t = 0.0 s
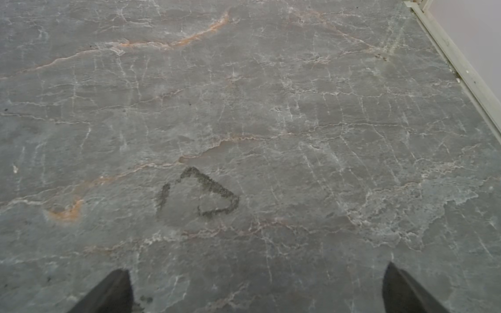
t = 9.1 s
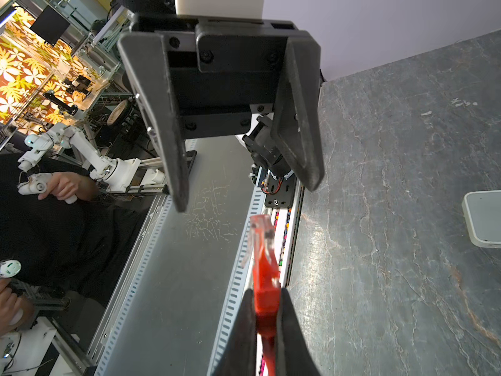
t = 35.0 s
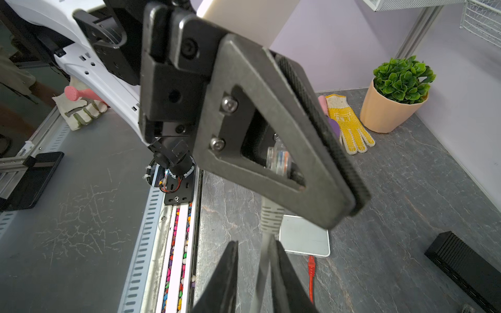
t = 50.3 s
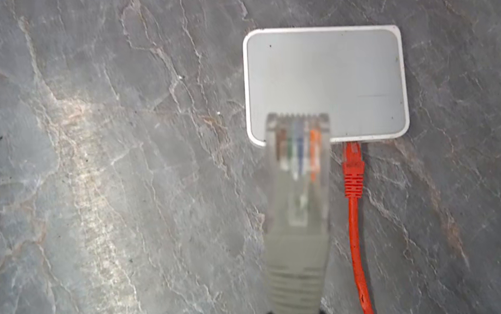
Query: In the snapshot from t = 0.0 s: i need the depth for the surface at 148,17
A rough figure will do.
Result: 28 centimetres
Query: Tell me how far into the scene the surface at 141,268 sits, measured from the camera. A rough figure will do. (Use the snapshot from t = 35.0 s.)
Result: 37 centimetres
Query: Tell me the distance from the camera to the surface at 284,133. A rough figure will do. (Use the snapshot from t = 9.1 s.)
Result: 15 centimetres
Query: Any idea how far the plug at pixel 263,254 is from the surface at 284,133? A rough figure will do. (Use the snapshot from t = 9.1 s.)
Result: 9 centimetres
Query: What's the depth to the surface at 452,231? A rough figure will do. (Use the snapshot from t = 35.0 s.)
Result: 39 centimetres
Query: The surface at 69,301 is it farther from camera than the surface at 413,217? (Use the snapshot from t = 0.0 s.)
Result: no
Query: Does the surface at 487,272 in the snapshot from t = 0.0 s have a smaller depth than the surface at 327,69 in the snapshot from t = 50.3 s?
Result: yes
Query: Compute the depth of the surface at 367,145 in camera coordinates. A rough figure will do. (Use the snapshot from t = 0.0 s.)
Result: 22 centimetres
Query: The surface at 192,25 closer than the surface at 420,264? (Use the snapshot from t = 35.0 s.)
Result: yes
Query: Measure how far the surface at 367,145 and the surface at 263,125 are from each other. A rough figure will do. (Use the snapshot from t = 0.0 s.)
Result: 8 centimetres
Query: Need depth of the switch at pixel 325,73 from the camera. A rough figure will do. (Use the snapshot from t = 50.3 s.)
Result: 23 centimetres
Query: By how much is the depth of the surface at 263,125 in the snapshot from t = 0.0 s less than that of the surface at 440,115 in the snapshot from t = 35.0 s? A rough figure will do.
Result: 31 centimetres
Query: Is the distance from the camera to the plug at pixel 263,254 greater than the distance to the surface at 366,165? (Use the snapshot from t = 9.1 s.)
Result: no
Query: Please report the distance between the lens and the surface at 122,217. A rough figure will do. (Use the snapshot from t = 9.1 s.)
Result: 100 centimetres
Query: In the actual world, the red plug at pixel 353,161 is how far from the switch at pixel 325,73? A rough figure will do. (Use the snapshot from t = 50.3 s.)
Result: 6 centimetres
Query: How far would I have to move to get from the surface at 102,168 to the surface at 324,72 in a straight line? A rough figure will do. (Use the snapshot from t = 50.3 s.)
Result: 15 centimetres
